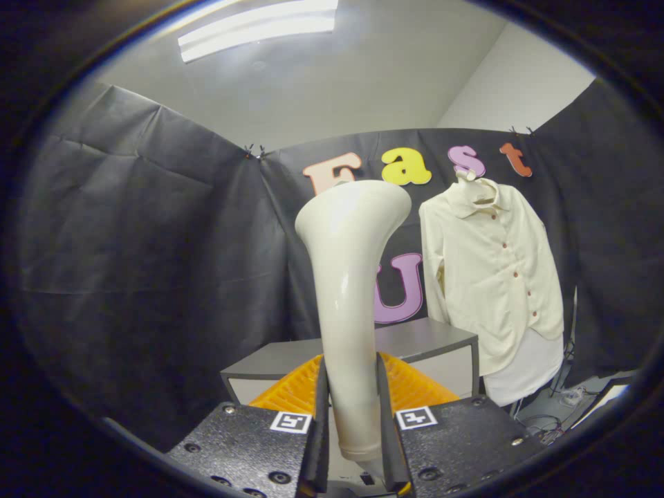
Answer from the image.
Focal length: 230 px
**Question:** Depth of the grey cabinet @ x=431, y=342 from the viewer? A rough figure will do. Answer in a sentence.
**Answer:** The depth is 360 mm.

**Question:** Verify: the orange ribbed basket @ x=293, y=391 has smaller depth from the camera than the cream button-up shirt @ x=494, y=270. (yes/no)
**Answer:** yes

**Question:** Is the separation between the surface at x=232, y=299 and the camera under 1000 mm? (yes/no)
**Answer:** yes

**Question:** What's the 3D distance the orange ribbed basket @ x=293, y=391 to the cream button-up shirt @ x=494, y=270? A rough figure will do. Tell me briefly.
**Answer:** Estimated: 602 mm.

**Question:** Tell me: the surface at x=383, y=277 or the surface at x=229, y=128, which is nearer the camera? Tell me briefly.
**Answer:** Closer: the surface at x=383, y=277

**Question:** does the camera sit more than 3800 mm from the surface at x=224, y=116
(yes/no)
**Answer:** no

**Question:** distance camera the surface at x=390, y=119
A rough figure will do. Tell me briefly.
**Answer:** Close to 2160 mm.

**Question:** So how far away from us is the surface at x=502, y=223 in this picture? A rough figure will do. Answer in a sentence.
**Answer:** That's 524 mm.

